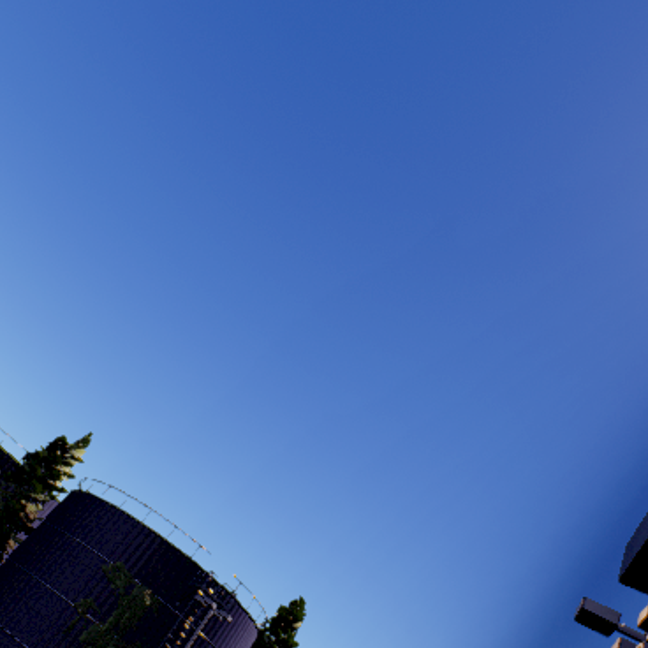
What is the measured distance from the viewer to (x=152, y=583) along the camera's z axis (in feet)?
116

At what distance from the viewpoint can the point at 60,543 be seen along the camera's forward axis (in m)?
36.9

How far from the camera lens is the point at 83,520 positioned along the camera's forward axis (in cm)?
3798

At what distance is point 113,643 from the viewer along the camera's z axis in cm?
3271

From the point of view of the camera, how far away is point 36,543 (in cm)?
3798

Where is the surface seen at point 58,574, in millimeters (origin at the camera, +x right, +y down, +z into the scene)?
(-16935, 16239, 35057)

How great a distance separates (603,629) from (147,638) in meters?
32.0

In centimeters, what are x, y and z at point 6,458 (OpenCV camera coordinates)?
(-2664, 1158, 4664)

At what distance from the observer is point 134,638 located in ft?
110

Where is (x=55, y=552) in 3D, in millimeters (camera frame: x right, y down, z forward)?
(-17785, 15319, 36436)

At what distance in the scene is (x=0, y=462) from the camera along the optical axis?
46.3 metres

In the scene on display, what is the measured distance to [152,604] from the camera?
34761 millimetres

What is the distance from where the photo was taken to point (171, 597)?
1396 inches
